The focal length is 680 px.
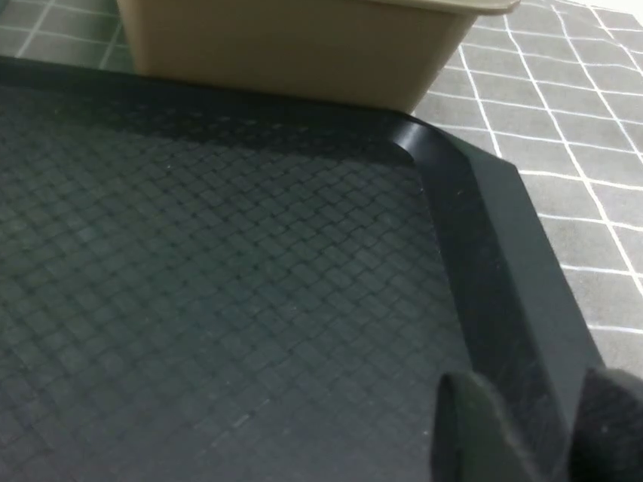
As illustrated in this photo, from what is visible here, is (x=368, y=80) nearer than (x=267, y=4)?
No

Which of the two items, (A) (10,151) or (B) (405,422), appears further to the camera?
(A) (10,151)

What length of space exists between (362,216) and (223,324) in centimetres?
10.1

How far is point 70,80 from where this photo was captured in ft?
1.203

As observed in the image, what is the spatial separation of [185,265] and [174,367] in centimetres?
5.3

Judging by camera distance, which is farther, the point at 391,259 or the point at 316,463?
the point at 391,259

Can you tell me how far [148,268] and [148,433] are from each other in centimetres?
7.7

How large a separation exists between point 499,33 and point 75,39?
321mm

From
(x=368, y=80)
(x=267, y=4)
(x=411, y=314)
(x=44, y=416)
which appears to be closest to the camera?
(x=44, y=416)

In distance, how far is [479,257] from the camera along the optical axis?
0.301 metres

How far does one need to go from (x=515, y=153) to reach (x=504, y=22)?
0.627 ft

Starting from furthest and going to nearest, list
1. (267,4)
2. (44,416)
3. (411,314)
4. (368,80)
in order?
(368,80)
(267,4)
(411,314)
(44,416)

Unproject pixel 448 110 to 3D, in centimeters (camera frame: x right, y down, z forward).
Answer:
(8.1, -8.4, 44.2)

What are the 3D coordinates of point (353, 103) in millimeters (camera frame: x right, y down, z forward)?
(19, -81, 404)

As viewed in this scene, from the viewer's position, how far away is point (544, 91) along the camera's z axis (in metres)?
0.486

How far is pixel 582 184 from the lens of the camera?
1.336 feet

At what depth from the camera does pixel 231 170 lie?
13.42 inches

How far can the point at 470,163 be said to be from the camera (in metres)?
0.341

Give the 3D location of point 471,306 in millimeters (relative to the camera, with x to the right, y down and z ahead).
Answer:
(63, 28, 293)

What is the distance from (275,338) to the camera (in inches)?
10.44

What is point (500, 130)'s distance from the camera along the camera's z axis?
17.15 inches

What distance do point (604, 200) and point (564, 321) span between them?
6.14 inches

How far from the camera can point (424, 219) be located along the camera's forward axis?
1.125 feet
